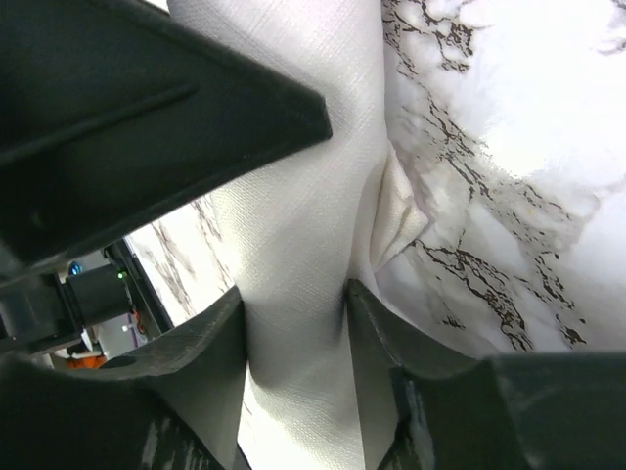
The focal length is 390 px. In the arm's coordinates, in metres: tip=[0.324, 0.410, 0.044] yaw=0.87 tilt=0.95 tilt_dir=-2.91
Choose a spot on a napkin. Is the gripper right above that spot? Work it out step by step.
Napkin: at (294, 187)
Going straight down, the gripper lands at: (344, 269)
Offset right in the image ~ 0.018 m (as if seen from straight overhead; perspective puts the point's pixel left of the landing spot)
Offset up in the image ~ 0.045 m
Image right, in the arm's axes = (cos(yaw), sin(yaw)) = (cos(0.87), sin(0.87)) = (0.645, 0.764)
Image up, in the arm's axes = (-sin(yaw), cos(yaw)) = (-0.764, 0.645)
Move = offset right * image right + offset up * image up = 0.018 * (0.645, 0.764) + 0.045 * (-0.764, 0.645) = (-0.023, 0.043) m
New position = tip + move = (0.324, 0.410) + (-0.023, 0.043) = (0.301, 0.453) m
Distance to move = sqrt((-0.023)**2 + 0.043**2) = 0.049 m
Lined up (within 0.02 m)? 0.049 >= 0.02, so no
